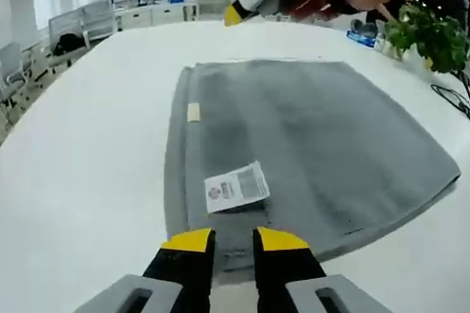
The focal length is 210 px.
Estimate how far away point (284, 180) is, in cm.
18.1
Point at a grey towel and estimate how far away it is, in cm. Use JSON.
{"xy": [352, 167], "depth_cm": 19.7}
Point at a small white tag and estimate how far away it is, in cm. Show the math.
Position in the image: (241, 186)
Endpoints: (206, 198), (264, 179)
Apparent size = √((264 - 206)² + (198 - 179)²) = 61 px
Physical size ≈ 4.9 cm
Distance from the camera = focal length · physical size / apparent size = 210 · 4.9 / 61 = 16.9 cm
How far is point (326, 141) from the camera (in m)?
0.226
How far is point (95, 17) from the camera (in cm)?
173.4
